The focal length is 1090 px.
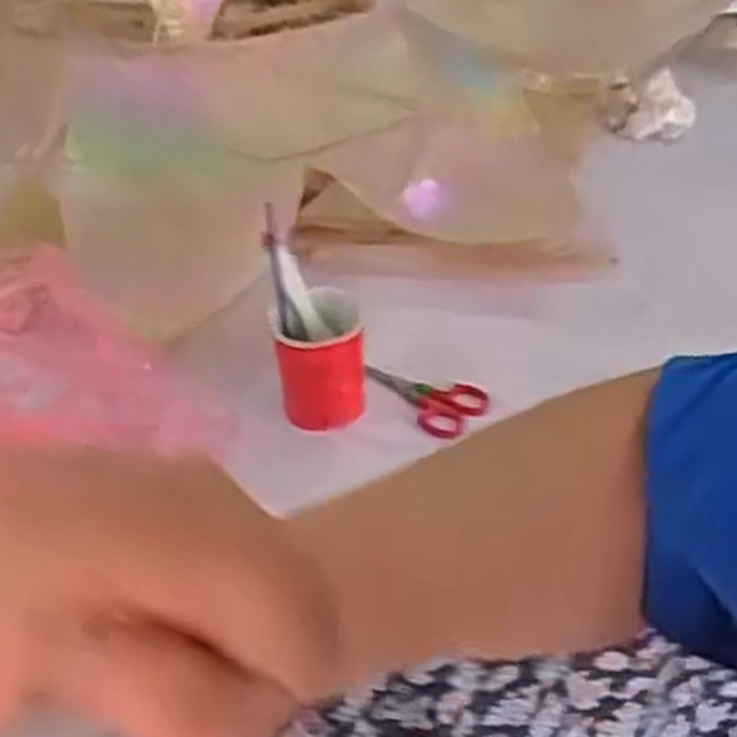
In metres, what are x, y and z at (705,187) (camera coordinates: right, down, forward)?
(0.350, -0.185, 1.175)

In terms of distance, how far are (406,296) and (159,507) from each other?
2.723ft

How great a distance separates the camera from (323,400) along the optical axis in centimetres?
85.9

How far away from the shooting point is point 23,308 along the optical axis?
99.2 centimetres

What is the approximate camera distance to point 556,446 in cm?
37.2

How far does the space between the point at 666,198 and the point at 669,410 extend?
831mm

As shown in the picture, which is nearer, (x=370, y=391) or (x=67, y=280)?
(x=370, y=391)

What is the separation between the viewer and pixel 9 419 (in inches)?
35.87

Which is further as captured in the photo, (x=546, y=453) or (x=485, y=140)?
(x=485, y=140)

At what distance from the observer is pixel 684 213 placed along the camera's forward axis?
115.2 cm

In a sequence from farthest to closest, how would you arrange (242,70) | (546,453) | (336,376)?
(242,70), (336,376), (546,453)

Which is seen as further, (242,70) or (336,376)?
(242,70)

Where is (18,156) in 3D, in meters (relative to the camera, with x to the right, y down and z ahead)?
(-0.318, -0.190, 1.008)

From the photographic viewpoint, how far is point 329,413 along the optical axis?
86.5 centimetres

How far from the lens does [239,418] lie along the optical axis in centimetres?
88.2

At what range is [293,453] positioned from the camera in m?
0.86

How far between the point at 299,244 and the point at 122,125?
19.4 centimetres

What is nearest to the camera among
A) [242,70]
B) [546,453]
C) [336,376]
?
[546,453]

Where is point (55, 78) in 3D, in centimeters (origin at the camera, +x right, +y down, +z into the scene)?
(-27.9, -25.6, 99.7)

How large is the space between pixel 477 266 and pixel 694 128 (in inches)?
12.89

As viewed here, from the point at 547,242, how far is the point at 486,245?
5.5cm

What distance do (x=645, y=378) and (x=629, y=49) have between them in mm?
810

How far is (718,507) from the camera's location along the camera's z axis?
306mm
